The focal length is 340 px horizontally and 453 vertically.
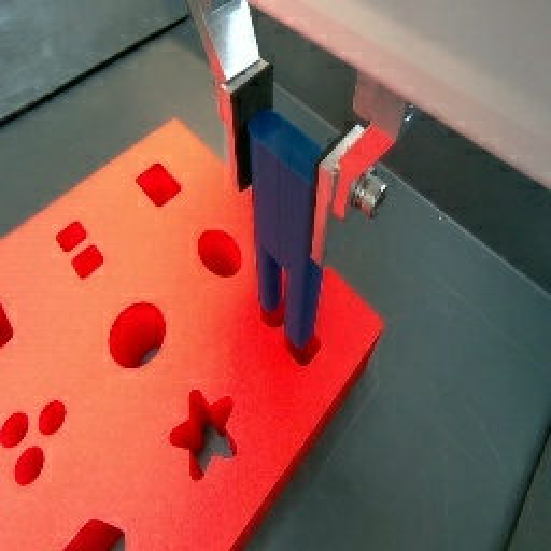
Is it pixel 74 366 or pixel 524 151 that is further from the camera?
pixel 74 366

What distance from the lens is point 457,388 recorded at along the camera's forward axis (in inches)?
9.88

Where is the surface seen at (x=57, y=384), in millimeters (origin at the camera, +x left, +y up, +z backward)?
(127, -49, -199)

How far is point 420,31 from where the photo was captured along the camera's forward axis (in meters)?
0.065

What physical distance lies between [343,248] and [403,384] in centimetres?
10.3

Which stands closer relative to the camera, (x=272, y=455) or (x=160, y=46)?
(x=272, y=455)

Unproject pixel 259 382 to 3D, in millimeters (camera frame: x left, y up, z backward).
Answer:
(6, -48, -200)

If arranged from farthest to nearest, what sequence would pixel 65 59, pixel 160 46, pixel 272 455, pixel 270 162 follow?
pixel 160 46
pixel 65 59
pixel 272 455
pixel 270 162

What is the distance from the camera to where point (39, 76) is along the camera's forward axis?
0.396m

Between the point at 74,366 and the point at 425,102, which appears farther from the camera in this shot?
the point at 74,366

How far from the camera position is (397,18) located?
0.067 metres

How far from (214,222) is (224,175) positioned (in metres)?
0.040

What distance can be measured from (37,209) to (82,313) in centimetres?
16.2

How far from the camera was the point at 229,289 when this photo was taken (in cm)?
22.8

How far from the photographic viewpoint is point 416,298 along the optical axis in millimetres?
285

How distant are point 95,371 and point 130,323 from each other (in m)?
0.035

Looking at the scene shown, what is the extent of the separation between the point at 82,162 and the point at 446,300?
37.2cm

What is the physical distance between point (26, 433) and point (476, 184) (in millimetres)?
367

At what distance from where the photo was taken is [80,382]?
19.9 cm

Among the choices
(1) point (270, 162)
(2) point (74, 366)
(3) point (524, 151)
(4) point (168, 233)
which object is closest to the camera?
(3) point (524, 151)

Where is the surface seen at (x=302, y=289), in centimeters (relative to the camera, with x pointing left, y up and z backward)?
(-1.6, -0.5, -16.1)

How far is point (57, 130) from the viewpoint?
37.8cm

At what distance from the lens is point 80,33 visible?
417 millimetres
